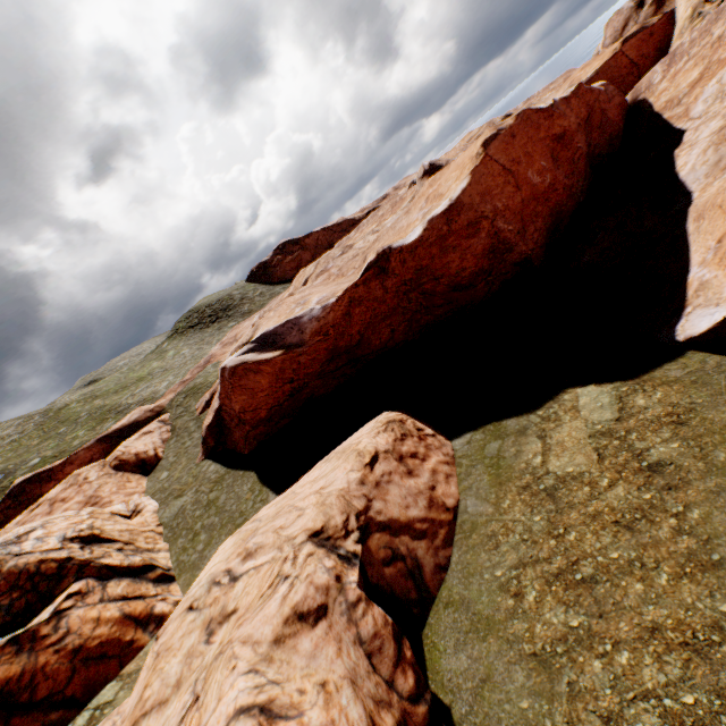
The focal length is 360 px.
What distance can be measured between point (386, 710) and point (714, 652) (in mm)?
6897

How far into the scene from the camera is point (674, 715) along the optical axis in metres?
7.04

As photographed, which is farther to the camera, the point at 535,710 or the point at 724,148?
the point at 724,148

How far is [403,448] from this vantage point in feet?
48.8

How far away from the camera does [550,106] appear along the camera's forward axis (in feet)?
77.7

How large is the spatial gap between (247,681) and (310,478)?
26.2 feet

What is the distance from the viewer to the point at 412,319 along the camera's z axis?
23422 millimetres

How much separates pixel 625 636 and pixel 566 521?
3.10m

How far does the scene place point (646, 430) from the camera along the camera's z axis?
12.2 m

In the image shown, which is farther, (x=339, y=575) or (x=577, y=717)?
(x=339, y=575)

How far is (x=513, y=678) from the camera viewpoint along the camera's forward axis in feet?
27.8

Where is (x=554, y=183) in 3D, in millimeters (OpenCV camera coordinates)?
(12136, -11415, 23047)

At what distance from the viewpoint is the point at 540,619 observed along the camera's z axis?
923 cm

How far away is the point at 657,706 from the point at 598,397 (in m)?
9.43

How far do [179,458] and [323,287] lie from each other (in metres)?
16.2

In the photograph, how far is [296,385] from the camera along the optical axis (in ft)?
73.0

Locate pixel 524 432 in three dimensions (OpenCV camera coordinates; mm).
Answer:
(6415, 2769, 14406)

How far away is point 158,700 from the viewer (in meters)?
9.31

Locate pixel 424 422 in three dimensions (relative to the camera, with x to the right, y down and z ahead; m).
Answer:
(2.90, 2.80, 17.05)

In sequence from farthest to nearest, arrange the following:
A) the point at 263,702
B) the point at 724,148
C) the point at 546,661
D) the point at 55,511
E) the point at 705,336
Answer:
the point at 55,511
the point at 724,148
the point at 705,336
the point at 546,661
the point at 263,702

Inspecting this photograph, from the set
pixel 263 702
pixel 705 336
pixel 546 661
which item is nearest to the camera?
pixel 263 702

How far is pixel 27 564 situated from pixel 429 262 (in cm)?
2307
